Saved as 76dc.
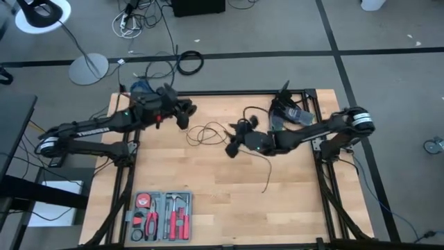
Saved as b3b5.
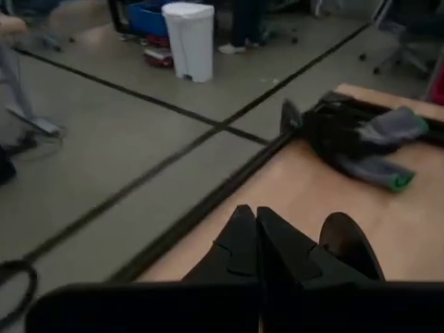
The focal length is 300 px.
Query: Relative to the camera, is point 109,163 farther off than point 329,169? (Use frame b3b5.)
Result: Yes.
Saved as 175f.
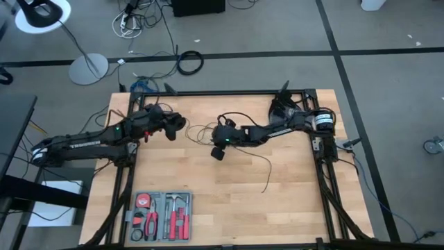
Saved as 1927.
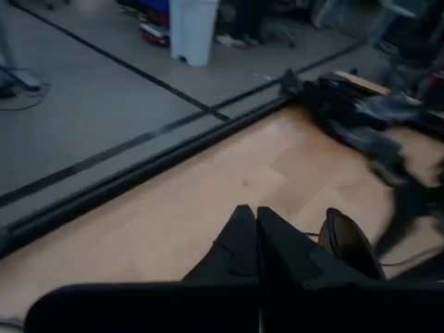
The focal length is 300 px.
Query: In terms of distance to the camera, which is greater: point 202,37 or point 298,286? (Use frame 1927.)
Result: Point 202,37.
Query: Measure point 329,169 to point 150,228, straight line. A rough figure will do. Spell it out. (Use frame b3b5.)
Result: One hundred eleven centimetres.
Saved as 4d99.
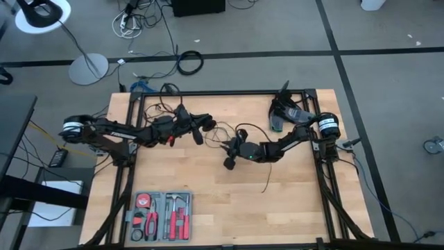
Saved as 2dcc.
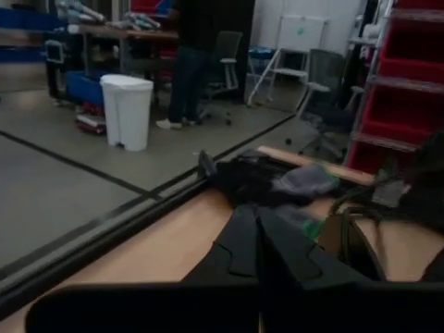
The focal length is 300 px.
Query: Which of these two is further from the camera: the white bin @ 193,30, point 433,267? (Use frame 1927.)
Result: The white bin @ 193,30.
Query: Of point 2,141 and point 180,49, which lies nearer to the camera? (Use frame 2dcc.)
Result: Point 2,141.
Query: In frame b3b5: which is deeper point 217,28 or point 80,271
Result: Point 217,28.
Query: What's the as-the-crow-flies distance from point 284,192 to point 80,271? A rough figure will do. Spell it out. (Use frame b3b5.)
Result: One hundred fourteen centimetres.
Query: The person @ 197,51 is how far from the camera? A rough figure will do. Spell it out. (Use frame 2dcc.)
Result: Three hundred eleven centimetres.
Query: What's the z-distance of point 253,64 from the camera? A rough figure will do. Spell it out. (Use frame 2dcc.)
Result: Five hundred two centimetres.
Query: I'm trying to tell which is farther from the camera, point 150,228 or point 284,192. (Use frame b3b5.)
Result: Point 150,228.
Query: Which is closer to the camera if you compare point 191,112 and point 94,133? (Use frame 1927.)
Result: Point 94,133.
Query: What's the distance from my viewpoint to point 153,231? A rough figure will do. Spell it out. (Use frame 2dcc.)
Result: Forty-four centimetres.
